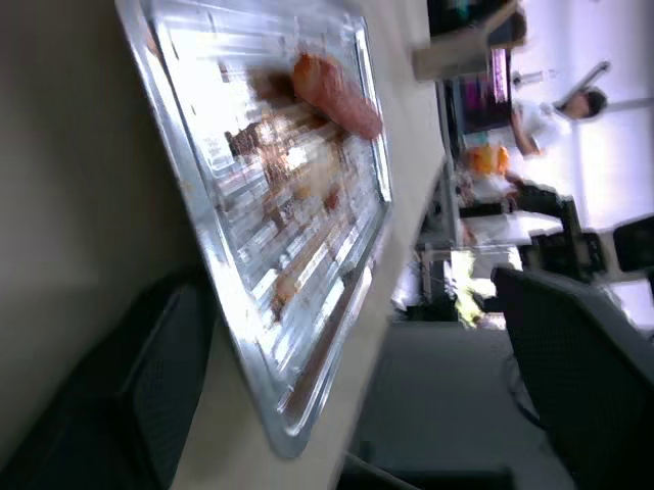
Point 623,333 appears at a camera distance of 6.2 centimeters.
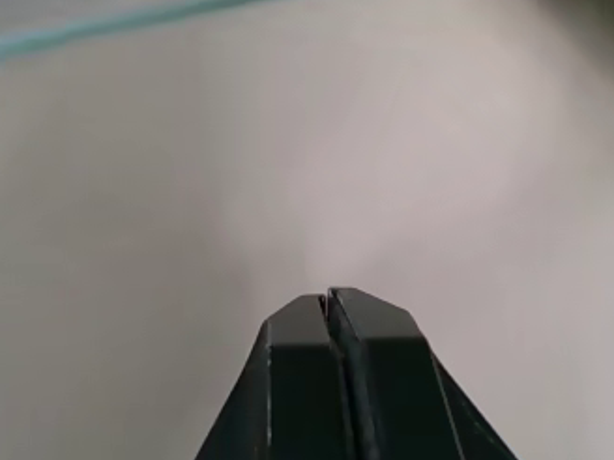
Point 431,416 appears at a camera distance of 6.5 centimeters.
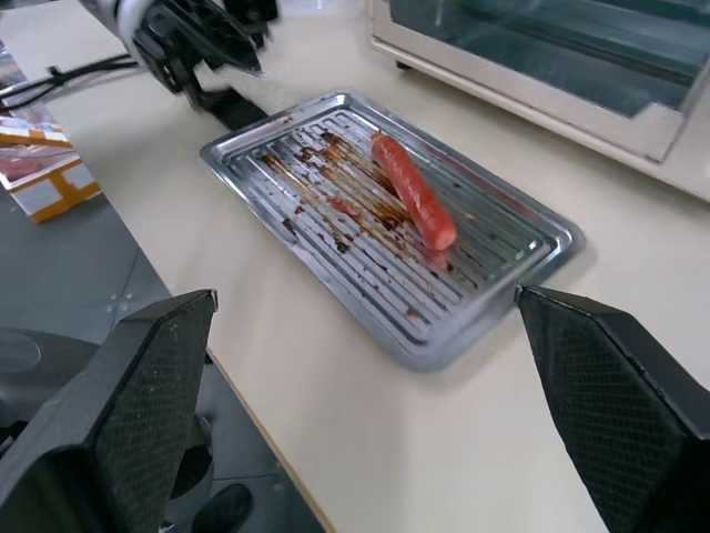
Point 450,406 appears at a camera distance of 20.9 centimeters.
